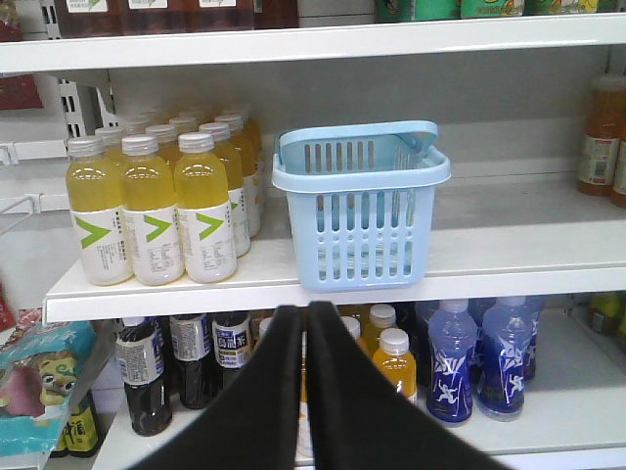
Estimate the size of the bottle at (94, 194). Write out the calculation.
Actual size ≈ 18.4 cm
Opposite edges: (86, 137), (108, 284)
Apparent size = √((108 - 86)² + (284 - 137)²) = 149 px
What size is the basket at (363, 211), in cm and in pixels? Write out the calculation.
Actual size ≈ 19.0 cm
Opposite edges: (357, 125), (369, 287)
Apparent size = √((369 - 357)² + (287 - 125)²) = 162 px
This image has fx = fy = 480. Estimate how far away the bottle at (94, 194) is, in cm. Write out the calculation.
Distance = focal length · actual size / apparent size = 480 · 18.4 / 149 = 59.3 cm
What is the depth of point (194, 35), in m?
0.491
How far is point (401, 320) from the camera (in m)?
0.833
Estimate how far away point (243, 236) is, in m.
0.667
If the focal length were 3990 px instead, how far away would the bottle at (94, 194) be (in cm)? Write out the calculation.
Distance = focal length · actual size / apparent size = 3990 · 18.4 / 149 = 492.7 cm
